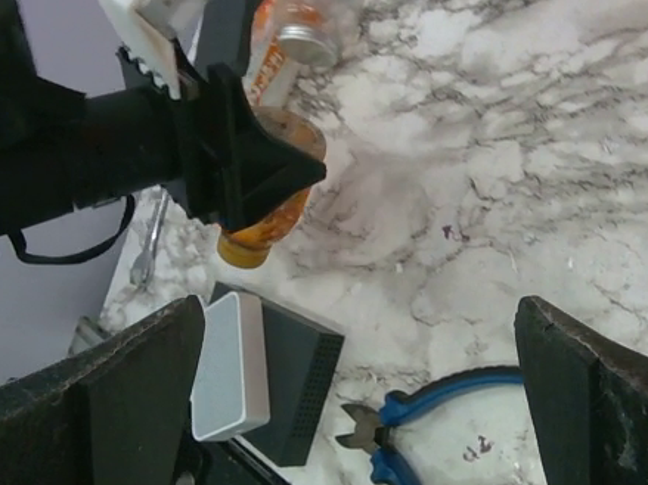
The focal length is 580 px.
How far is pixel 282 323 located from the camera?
446mm

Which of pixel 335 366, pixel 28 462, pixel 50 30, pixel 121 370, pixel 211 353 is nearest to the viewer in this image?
pixel 28 462

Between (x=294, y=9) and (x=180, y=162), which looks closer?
(x=180, y=162)

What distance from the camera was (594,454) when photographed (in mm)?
90

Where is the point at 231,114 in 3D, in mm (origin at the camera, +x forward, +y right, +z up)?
(309, -48, 68)

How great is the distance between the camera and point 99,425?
10.0 cm

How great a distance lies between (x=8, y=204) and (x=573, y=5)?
339mm

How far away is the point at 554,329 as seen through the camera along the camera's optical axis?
0.111 metres

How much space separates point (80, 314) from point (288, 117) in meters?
0.543

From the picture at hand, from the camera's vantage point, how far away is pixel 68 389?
0.306ft

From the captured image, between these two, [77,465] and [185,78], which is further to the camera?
[185,78]

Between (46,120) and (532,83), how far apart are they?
0.276 meters

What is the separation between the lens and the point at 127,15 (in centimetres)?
26.9

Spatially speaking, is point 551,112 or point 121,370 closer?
point 121,370

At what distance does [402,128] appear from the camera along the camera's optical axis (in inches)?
17.18

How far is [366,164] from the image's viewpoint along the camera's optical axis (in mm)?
457

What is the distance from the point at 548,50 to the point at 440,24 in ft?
0.351

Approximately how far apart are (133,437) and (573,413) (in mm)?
82

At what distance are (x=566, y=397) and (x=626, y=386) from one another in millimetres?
24

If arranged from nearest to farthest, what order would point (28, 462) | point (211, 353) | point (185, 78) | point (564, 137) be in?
point (28, 462) < point (185, 78) < point (564, 137) < point (211, 353)

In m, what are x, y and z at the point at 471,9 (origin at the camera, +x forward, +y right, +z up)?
(0.413, 0.108, 0.171)

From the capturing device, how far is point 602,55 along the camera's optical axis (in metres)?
0.323

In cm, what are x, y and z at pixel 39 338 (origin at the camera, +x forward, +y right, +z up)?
(79.1, -37.0, -12.5)
